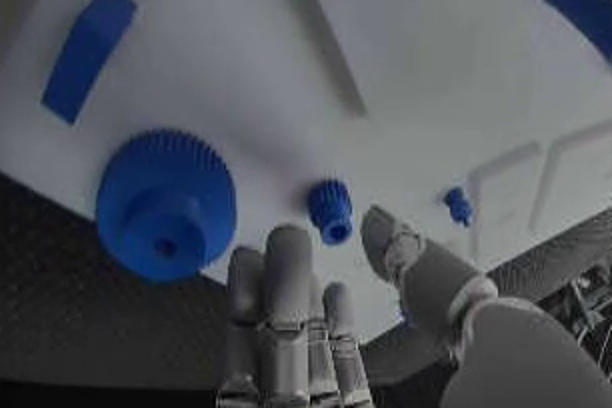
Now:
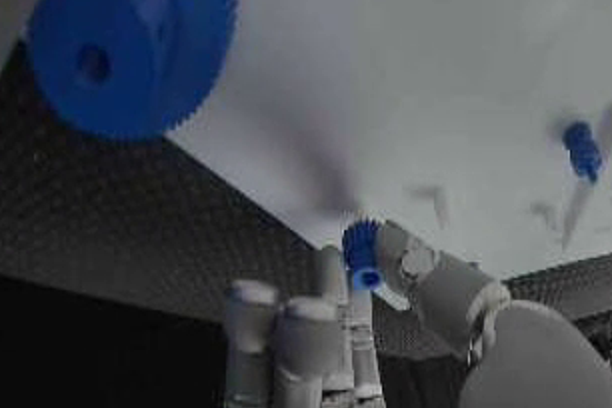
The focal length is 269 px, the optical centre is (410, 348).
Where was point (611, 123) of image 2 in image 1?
[474, 180]
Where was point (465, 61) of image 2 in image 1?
[365, 189]
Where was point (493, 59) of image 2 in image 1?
[382, 182]
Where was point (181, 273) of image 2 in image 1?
[190, 354]
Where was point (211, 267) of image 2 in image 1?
[214, 345]
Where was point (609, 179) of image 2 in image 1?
[489, 211]
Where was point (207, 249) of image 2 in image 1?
[212, 332]
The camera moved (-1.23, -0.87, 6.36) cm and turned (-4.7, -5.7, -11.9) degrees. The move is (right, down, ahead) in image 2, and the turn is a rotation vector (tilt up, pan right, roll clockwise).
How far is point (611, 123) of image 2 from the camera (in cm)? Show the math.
Match in image 1: (474, 180)
Lens distortion: too large to triangulate
Estimated depth ≈ 8.1 cm
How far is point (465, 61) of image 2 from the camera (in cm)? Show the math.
Match in image 1: (365, 189)
Lens distortion: too large to triangulate
Estimated depth ≈ 6.6 cm
